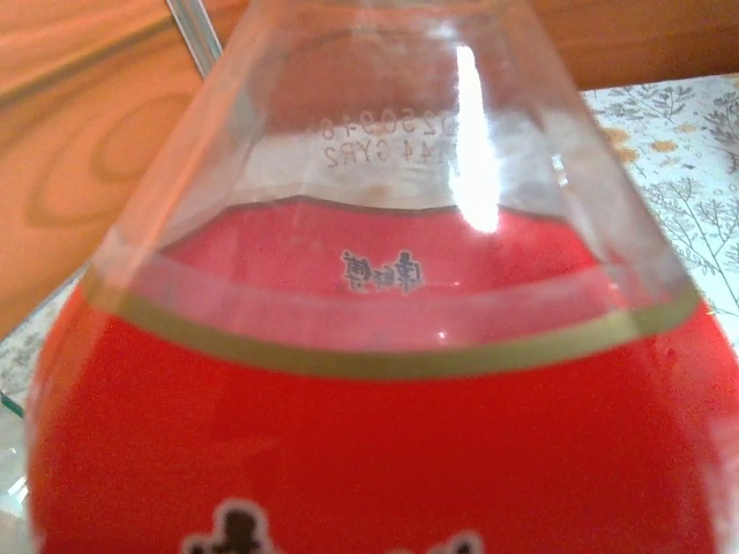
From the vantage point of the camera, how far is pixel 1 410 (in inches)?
6.63

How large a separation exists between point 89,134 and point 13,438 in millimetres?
538

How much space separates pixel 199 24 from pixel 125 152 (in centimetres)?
24.2

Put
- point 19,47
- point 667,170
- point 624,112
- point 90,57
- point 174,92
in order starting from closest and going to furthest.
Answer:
point 667,170 → point 624,112 → point 19,47 → point 90,57 → point 174,92

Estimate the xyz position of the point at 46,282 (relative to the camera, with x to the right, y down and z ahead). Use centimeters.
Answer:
(-39.4, 0.8, 54.4)

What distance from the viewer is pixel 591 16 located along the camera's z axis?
0.53m

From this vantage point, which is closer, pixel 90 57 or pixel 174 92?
pixel 90 57

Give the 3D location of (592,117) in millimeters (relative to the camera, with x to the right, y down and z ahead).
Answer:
(234, -167, 469)

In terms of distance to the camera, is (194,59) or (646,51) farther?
(194,59)

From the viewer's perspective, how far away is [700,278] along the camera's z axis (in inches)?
11.44

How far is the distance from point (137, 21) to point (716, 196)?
28.97 inches

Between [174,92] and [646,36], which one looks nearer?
[646,36]

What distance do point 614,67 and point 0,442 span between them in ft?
2.21

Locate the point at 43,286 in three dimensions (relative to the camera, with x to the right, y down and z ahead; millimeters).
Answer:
(-396, 13, 540)

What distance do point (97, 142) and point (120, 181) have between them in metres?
0.06

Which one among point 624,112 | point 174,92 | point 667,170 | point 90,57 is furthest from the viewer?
point 174,92

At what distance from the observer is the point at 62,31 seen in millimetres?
551

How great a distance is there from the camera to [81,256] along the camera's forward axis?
581 mm

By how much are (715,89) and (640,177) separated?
182 millimetres

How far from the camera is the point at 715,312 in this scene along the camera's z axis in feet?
0.89

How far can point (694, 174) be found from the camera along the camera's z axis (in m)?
0.37

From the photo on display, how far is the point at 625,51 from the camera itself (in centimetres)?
54.1

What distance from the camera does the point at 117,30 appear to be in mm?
613
